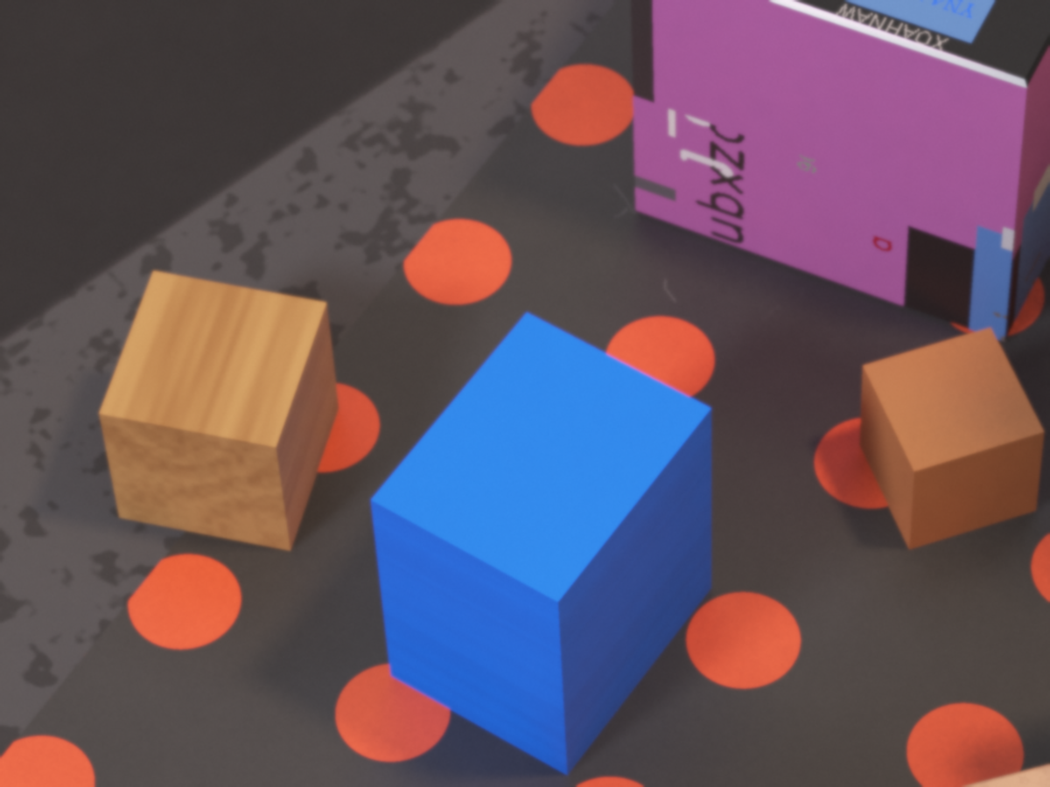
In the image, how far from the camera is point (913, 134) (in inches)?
29.34

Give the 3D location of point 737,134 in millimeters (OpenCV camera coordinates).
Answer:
(37, -45, 768)

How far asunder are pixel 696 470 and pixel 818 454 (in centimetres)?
5.6

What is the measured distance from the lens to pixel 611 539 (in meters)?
0.696

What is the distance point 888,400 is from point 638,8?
80mm

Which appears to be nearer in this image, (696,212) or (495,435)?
(495,435)

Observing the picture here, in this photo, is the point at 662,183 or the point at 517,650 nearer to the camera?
the point at 517,650

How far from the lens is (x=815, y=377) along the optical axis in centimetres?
77.7

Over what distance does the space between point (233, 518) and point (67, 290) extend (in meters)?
1.092

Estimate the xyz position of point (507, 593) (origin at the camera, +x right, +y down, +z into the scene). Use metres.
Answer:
(-0.003, 0.032, 0.696)

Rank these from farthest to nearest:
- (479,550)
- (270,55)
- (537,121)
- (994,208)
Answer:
(270,55) > (537,121) > (994,208) > (479,550)

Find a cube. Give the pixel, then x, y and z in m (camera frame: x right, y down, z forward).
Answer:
[950, 437], at (0.072, 0.007, 0.739)

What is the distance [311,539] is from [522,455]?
0.068m

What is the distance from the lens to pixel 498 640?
0.710 metres

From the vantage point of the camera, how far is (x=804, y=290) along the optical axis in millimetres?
788

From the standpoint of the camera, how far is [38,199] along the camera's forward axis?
1.865 metres

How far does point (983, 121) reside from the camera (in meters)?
0.734

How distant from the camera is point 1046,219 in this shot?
0.775m
